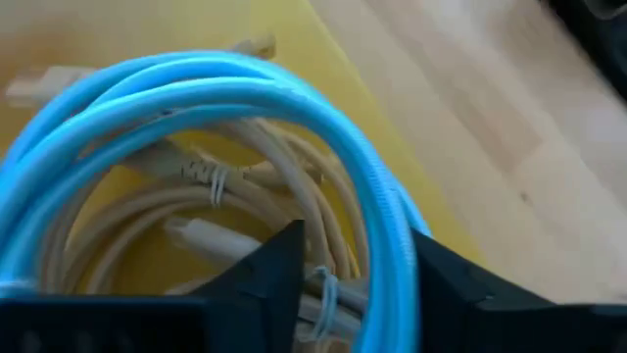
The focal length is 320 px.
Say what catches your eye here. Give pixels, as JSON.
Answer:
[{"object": "light-blue strand", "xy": [393, 244]}, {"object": "coil", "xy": [196, 147]}]

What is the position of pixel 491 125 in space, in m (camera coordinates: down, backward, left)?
(-0.031, -0.176, -0.097)

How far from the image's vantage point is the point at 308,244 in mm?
108

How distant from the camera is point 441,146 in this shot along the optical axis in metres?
0.17

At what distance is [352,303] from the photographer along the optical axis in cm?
9.8

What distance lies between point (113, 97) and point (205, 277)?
7.7 centimetres

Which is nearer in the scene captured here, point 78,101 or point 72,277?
point 78,101

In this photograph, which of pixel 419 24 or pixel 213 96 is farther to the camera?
pixel 419 24

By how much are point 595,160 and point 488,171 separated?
0.232 feet

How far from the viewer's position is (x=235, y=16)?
0.16m

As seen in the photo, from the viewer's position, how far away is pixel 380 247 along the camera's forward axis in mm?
80

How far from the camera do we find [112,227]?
11.6 cm

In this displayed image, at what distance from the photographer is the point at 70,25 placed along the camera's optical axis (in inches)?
5.76

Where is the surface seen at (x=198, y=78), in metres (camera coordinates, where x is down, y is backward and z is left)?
(-0.029, -0.091, 0.034)

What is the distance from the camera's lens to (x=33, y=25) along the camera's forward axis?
0.471 feet

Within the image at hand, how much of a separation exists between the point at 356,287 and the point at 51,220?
0.09 metres

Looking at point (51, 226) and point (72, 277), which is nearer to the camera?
point (51, 226)

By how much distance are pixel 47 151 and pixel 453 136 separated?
0.17m
